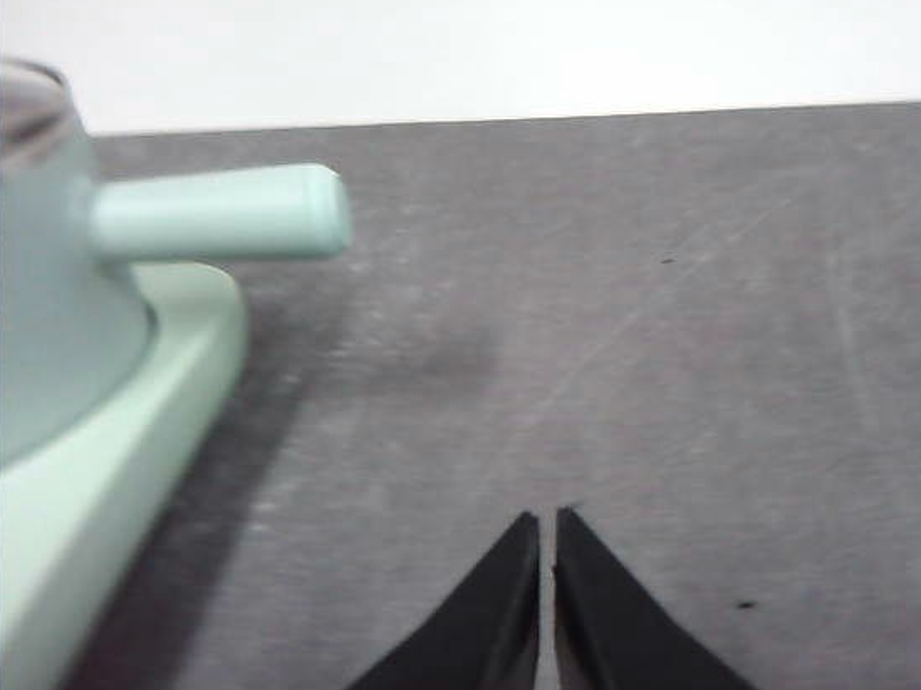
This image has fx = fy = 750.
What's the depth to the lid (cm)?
23.8cm or so.
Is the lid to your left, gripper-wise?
yep
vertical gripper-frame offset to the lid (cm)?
Jog 6.0cm up.
